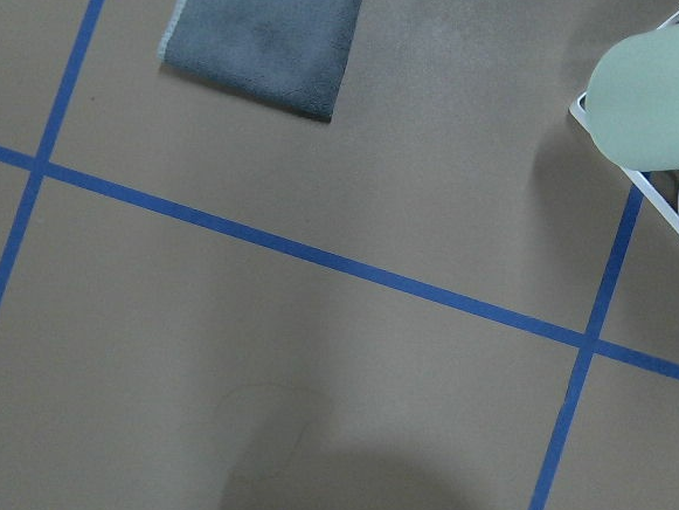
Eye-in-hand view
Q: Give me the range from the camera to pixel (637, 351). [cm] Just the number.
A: 36.3
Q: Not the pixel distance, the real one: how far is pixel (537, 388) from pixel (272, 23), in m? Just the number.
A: 0.305
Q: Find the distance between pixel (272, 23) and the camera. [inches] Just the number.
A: 14.3
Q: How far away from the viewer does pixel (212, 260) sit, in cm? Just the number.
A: 37.5
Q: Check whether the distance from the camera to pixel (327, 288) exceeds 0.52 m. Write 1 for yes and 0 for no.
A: 0
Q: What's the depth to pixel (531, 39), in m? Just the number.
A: 0.365
